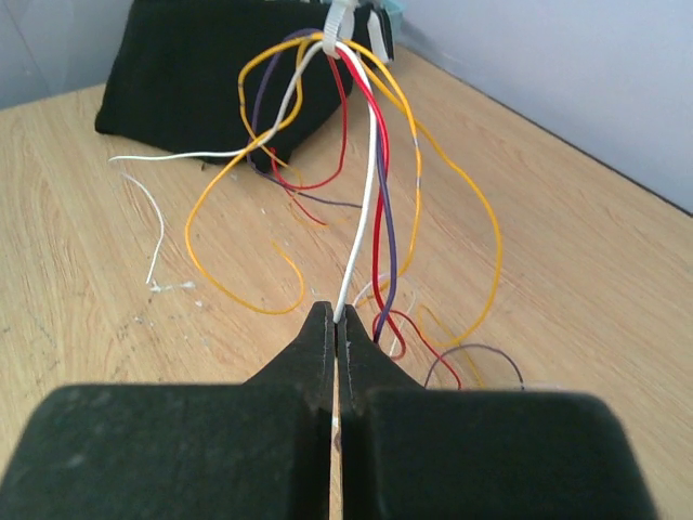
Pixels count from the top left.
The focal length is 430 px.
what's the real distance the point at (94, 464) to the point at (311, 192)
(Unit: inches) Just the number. 18.0
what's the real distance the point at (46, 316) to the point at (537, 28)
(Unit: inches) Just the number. 25.7
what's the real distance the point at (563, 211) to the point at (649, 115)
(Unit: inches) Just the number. 6.7
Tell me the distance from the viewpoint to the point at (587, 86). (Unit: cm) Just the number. 54.0
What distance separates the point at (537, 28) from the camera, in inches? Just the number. 22.0
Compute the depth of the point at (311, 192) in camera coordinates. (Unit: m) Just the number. 0.476
